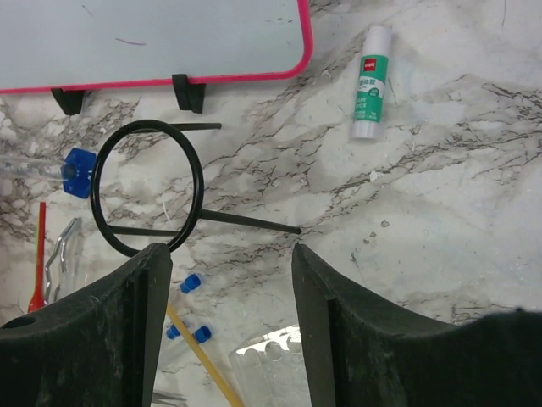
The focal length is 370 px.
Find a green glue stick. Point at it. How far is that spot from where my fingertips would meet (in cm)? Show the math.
Where the fingertips would meet: at (229, 252), depth ≈ 14.9 cm
Green glue stick: at (370, 80), depth ≈ 26.2 cm
Forward = object depth − fingertip depth = 26.2 − 14.9 = 11.3 cm
Right of the fingertips ≈ 9.7 cm
Down from the fingertips ≈ -10.8 cm
Distance = √(forward² + right² + down²) = √(11.3² + 9.7² + (-10.8)²) = 18.4 cm
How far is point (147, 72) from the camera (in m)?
0.322
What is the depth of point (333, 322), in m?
0.078
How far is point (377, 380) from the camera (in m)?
0.055
